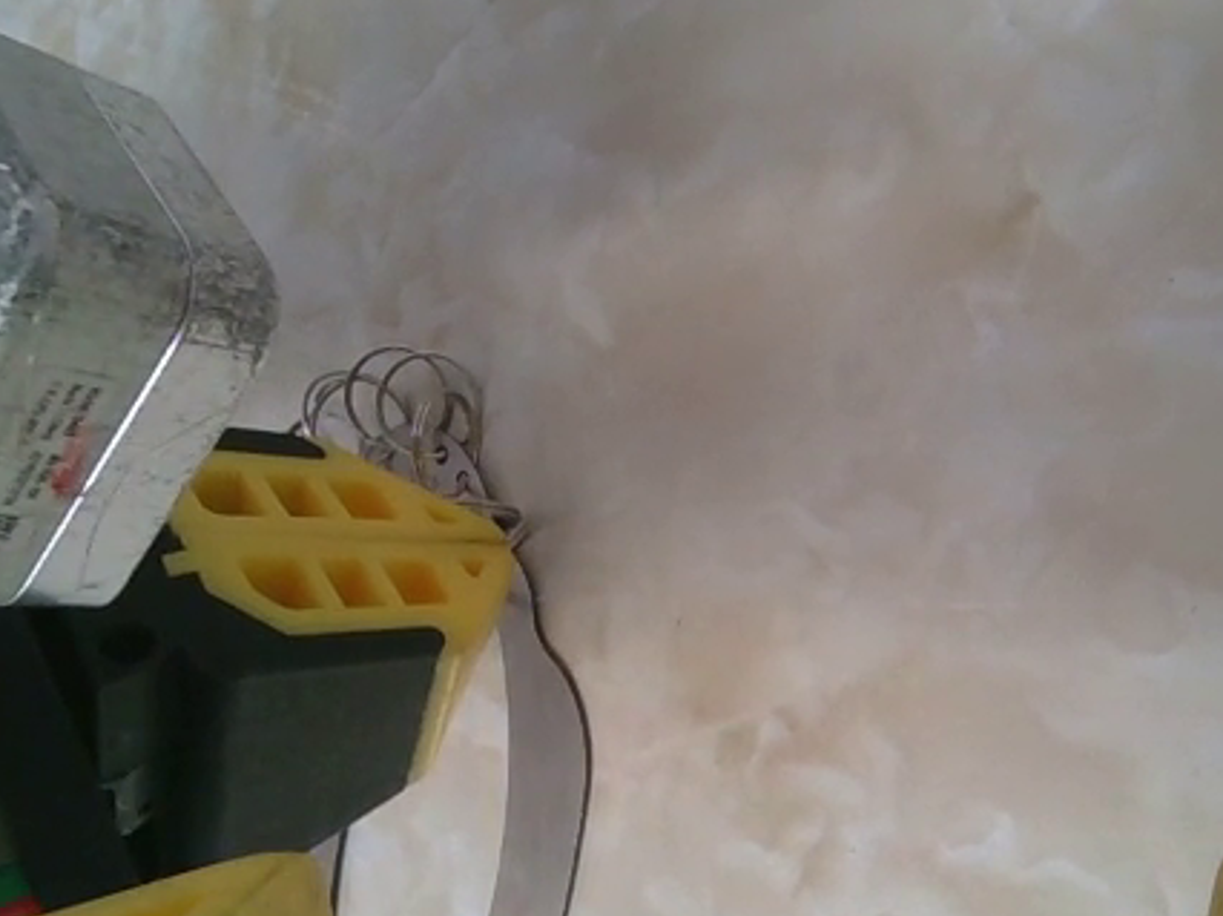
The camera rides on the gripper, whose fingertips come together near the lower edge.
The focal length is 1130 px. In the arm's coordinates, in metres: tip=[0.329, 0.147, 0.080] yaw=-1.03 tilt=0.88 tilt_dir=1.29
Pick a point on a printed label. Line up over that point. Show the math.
Printed label: pixel (53, 455)
Spot straight below the gripper: (1108, 816)
Gap right in the image: about -0.054 m
Gap up in the image: about 0.040 m
Image right, in the arm's axes = (cos(yaw), sin(yaw)) = (cos(-1.03), sin(-1.03)) = (0.515, -0.857)
Image up, in the arm's axes = (-sin(yaw), cos(yaw)) = (0.857, 0.515)
Move = gap right * image right + gap up * image up = -0.054 * (0.515, -0.857) + 0.040 * (0.857, 0.515) = (0.006, 0.067) m
Target = tip + move = (0.329, 0.147) + (0.006, 0.067) = (0.335, 0.214) m
Length of the move = sqrt(0.006^2 + 0.067^2) = 0.067 m
Lined up before the move (within 0.02 m)? 0.067 >= 0.02, so no
